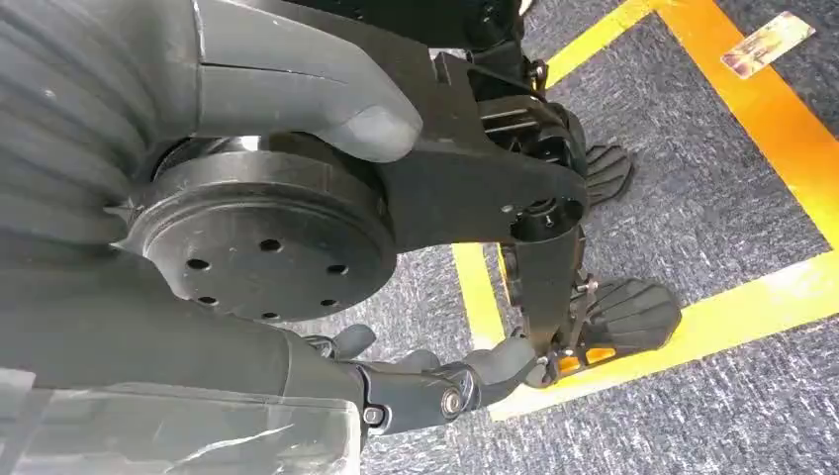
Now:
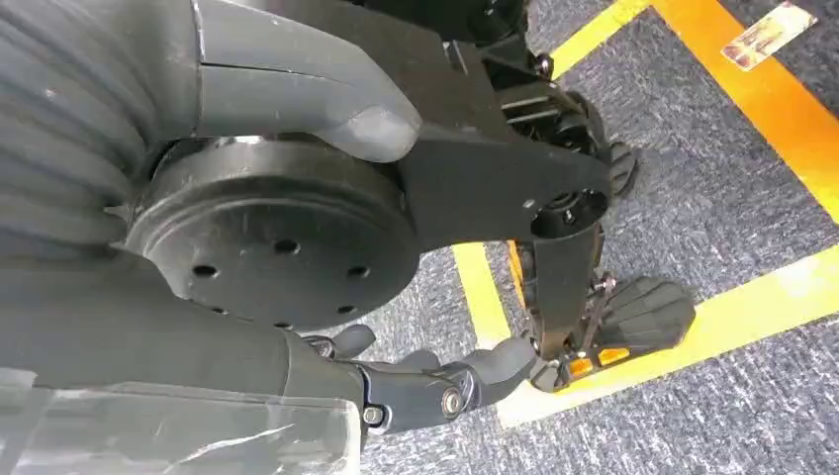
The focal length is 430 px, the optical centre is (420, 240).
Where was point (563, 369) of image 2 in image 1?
[551, 366]
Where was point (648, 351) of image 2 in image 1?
[634, 352]
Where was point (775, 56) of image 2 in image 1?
[772, 66]
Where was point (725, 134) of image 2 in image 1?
[720, 141]
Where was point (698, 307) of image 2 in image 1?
[684, 310]
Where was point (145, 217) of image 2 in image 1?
[145, 215]
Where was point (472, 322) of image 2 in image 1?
[467, 317]
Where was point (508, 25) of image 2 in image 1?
[502, 33]
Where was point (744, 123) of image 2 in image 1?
[739, 131]
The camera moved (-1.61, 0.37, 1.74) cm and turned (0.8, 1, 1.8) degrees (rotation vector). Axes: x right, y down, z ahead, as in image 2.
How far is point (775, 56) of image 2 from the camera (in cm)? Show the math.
Same point in image 1: (772, 66)
Lens distortion: small
Corrected for the turn = (772, 66) rotated by (-0.8, -1, -1.8) degrees = (752, 65)
Shift in x = 752 - 775 = -23 px
Pixels from centre = 752 - 420 = 332 px
Depth = (focal length × move right - pixels from centre × move ahead) / shift = (430 × (-1.61) - 332 × 1.74) / (-23) = (-692.3 - 577.68) / (-23) = -1269.98 / (-23) = 55.2 cm
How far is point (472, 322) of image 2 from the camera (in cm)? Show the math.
Same point in image 1: (467, 317)
Lens distortion: small
Corrected for the turn = (467, 317) rotated by (-0.8, -1, -1.8) degrees = (462, 322)
Shift in x = 462 - 472 = -10 px
Pixels from centre = 462 - 420 = 42 px
Depth = (focal length × move right - pixels from centre × move ahead) / shift = (430 × (-1.61) - 42 × 1.74) / (-10) = (-692.3 - 73.08) / (-10) = -765.38 / (-10) = 76.5 cm
